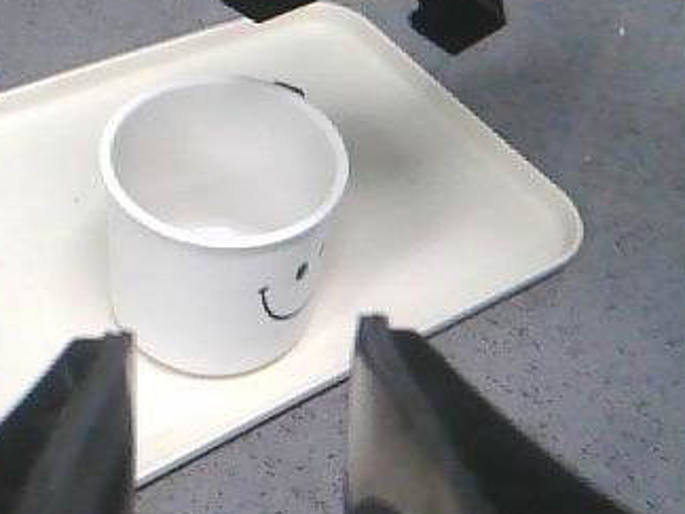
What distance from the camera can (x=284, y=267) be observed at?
37.7cm

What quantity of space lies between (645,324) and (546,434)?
83mm

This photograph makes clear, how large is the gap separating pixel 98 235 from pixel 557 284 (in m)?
0.211

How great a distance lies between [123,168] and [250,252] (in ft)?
0.241

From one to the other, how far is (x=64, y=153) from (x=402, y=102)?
18.4 cm

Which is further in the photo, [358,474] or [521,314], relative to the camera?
[521,314]

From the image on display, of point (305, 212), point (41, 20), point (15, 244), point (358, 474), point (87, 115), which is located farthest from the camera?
point (41, 20)

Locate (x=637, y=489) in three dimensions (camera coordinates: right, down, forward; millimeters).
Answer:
(112, 88, 425)

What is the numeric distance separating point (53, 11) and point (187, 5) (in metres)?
0.078

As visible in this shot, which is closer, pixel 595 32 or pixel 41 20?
pixel 41 20

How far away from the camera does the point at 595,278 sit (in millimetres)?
499

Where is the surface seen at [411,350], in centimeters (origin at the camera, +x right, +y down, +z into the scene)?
(0.7, 1.0, 11.1)

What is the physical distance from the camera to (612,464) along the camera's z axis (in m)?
0.432

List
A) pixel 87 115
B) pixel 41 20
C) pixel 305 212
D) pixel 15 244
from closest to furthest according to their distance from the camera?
pixel 305 212, pixel 15 244, pixel 87 115, pixel 41 20

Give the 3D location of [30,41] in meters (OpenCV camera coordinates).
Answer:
(-0.171, -0.118, 0.551)

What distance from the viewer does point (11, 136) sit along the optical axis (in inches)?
19.53

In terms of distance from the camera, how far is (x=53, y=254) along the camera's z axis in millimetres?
450

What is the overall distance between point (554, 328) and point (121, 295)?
0.193 meters

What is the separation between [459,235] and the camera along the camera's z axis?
49.9 centimetres

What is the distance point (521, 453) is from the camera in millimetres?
90

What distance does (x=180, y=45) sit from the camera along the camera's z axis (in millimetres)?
549

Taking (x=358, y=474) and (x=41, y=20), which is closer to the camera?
(x=358, y=474)

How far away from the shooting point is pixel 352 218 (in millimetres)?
495
